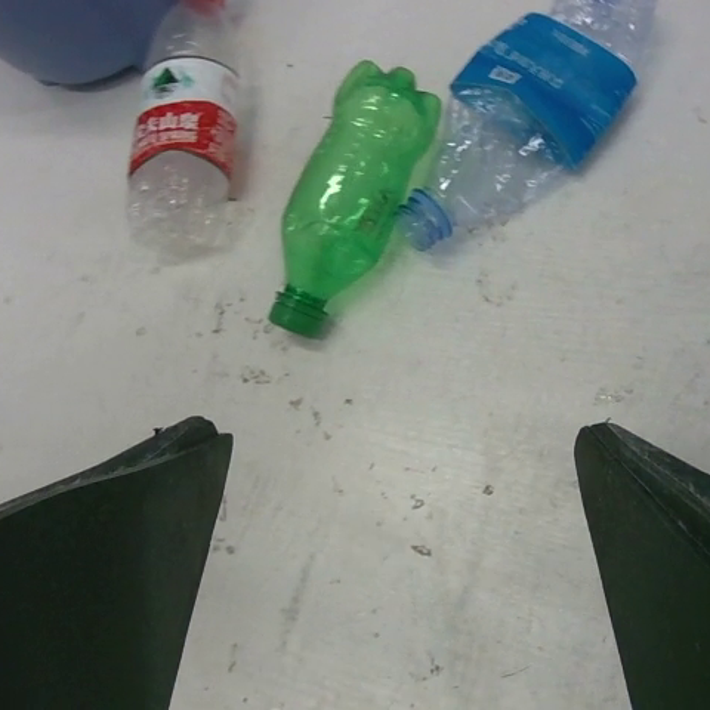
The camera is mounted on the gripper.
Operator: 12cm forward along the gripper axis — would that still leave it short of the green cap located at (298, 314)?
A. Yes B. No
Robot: A
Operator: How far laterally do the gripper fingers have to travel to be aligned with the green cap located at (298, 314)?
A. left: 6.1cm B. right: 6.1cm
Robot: A
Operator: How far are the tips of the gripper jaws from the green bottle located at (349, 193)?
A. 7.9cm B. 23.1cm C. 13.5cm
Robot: B
